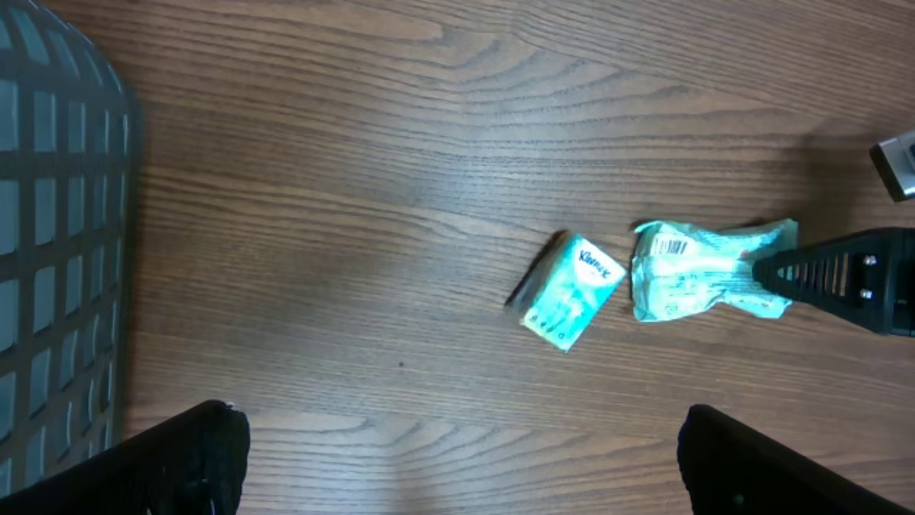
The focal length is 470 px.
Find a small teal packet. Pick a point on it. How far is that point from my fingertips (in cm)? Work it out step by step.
Where the fingertips would meet: at (454, 423), depth ≈ 9.5 cm
Small teal packet: at (574, 279), depth ≈ 32.4 cm
Ahead = object depth - fingertip depth = 32.4 - 9.5 = 22.9 cm
Right of the fingertips ≈ 8.1 cm
Down from the fingertips ≈ -1.9 cm
Total distance = √(ahead² + right² + down²) = √(22.9² + 8.1² + (-1.9)²) = 24.4 cm
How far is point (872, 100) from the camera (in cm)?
36.7
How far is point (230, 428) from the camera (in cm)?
9.5
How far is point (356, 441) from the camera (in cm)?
35.2
